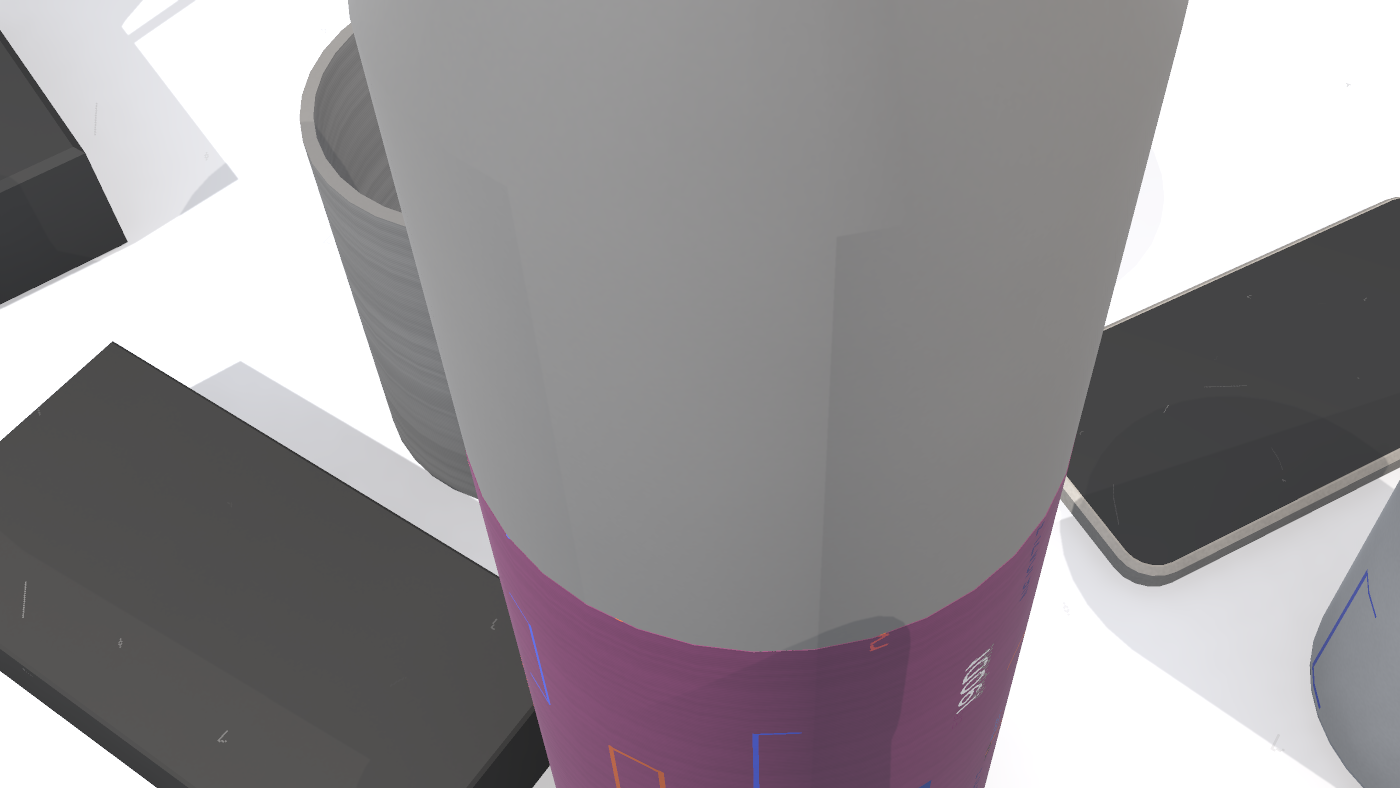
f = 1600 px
Between pixel (1190, 473) and pixel (433, 269), which is further from where the shot was taken?
Answer:
pixel (1190, 473)
Between pixel (935, 649) and pixel (1135, 396), which is further from where the shot was taken?
Answer:
pixel (1135, 396)
Between pixel (1319, 288) and pixel (517, 502), which is further from where the shot was taken?
Answer:
pixel (1319, 288)
Please compute the straight-line distance between pixel (517, 502) and pixel (1135, 396). In cm, please.
Answer:
24.5
how far is pixel (90, 272) from pixel (1319, 288) in real life
In cm, please.
Answer:
34.0
Checking: how far is pixel (90, 272) from my camera right now in cm?
Answer:
45.7
